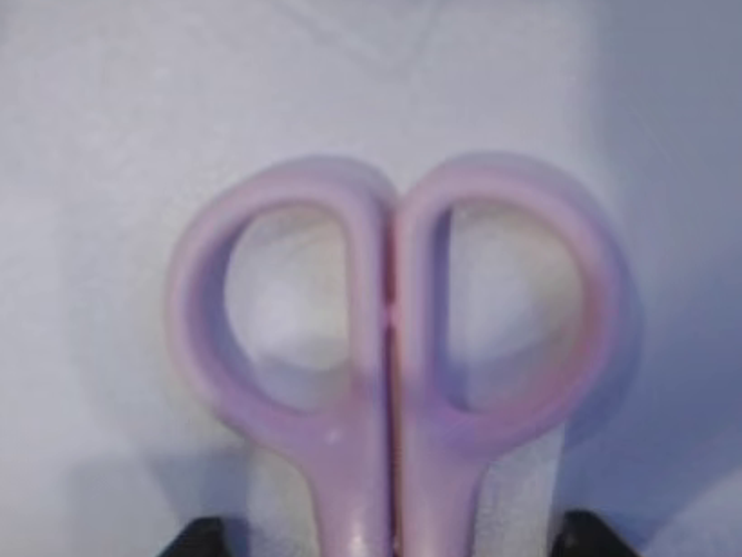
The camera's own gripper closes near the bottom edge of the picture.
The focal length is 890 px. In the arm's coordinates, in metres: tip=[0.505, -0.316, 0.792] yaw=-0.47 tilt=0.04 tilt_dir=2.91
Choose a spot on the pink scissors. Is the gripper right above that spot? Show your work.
Pink scissors: pixel (395, 480)
Going straight down, the gripper lands at: (386, 541)
Error right in the picture ≈ 0.002 m
Error up in the picture ≈ 0.012 m
Picture right, in the arm's axes = (cos(yaw), sin(yaw)) = (cos(-0.47), sin(-0.47)) = (0.892, -0.453)
Picture up, in the arm's axes = (-sin(yaw), cos(yaw)) = (0.453, 0.892)
Move = error right × picture right + error up × picture up = 0.002 × (0.892, -0.453) + 0.012 × (0.453, 0.892) = (0.007, 0.010) m
Goal = tip + move = (0.505, -0.316) + (0.007, 0.010) = (0.512, -0.306) m
Length of the move = √(0.007² + 0.010²) = 0.012 m
Lined up (within 0.02 m)? 0.012 < 0.02, so yes
